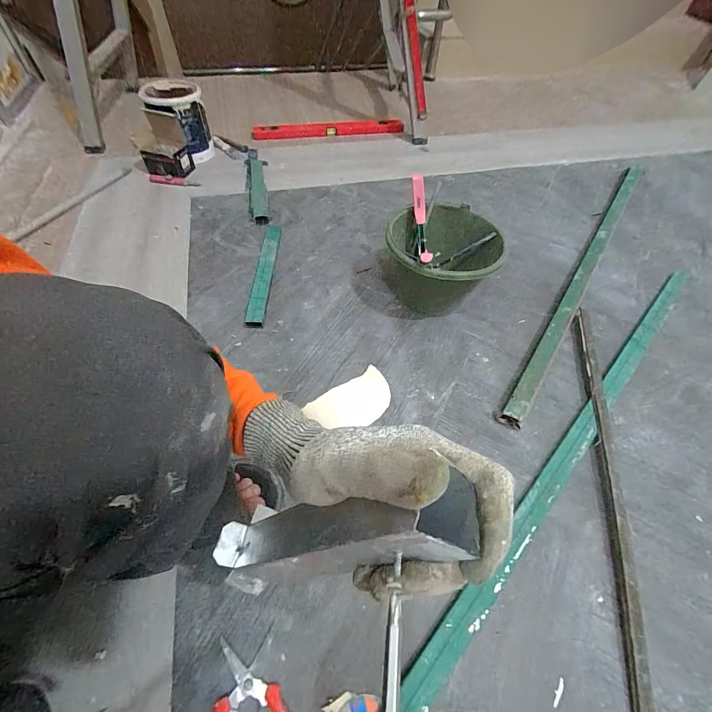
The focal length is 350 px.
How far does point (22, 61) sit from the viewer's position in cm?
160.1

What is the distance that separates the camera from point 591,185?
1201 mm

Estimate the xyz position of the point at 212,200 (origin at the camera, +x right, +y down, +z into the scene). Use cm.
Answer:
(-44.8, -48.4, 108.2)

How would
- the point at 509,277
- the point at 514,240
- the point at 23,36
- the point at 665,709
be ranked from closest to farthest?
the point at 665,709
the point at 509,277
the point at 514,240
the point at 23,36

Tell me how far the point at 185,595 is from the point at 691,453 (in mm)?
902

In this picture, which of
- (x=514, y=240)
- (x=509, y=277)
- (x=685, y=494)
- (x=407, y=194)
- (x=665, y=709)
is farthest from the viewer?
(x=407, y=194)

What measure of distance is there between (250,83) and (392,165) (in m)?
0.989

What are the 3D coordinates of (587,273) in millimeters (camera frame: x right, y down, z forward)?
(596, -212, 894)

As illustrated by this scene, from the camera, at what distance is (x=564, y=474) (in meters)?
0.592

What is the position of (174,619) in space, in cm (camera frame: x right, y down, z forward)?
(-24.7, 36.0, 47.4)

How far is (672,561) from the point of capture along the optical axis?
53.9 centimetres

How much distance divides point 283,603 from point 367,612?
11.8 cm

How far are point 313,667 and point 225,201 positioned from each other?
1142mm

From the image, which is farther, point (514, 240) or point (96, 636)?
point (514, 240)

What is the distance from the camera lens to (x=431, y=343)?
77.3 centimetres

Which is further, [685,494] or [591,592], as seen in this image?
[685,494]

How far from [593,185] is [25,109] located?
2.376m

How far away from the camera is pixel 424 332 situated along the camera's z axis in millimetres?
794

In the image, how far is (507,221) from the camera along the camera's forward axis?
3.564ft

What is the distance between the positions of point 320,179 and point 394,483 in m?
1.322

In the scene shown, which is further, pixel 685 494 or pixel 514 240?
pixel 514 240

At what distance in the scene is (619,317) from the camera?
839mm

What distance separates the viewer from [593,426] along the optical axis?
64.7 centimetres
